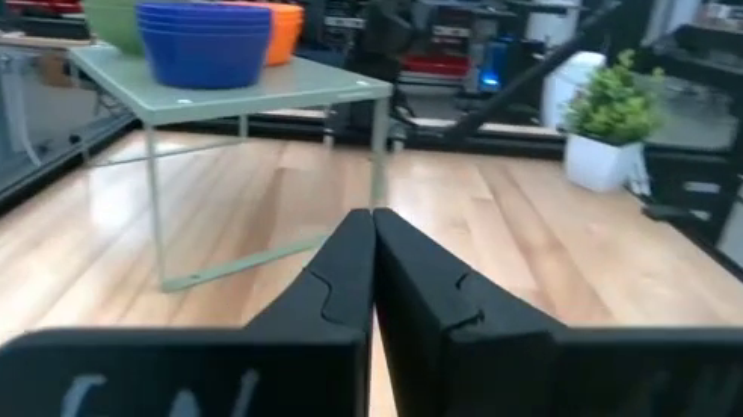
Name the smaller of the two real objects: the potted plant or the white pot near (600, 162).

The white pot.

Where the potted plant is the reference, is the blue bowl near (197, 61) right or left of it in the photo?

Left.

Imagine someone sliding the white pot near (600, 162) over to the blue bowl near (197, 61). Right or left, in the image?

Left.

Compared with the blue bowl near (197, 61), is the white pot near (600, 162) down or up in the picture?

Down.

quick depth q: does the blue bowl near (197, 61) need to go farther from the cam or closer to the cam to get to the white pot near (600, 162)?

Farther.

Does sliding the blue bowl near (197, 61) across to the potted plant bring it closer to the camera or take it farther from the camera?

Farther.

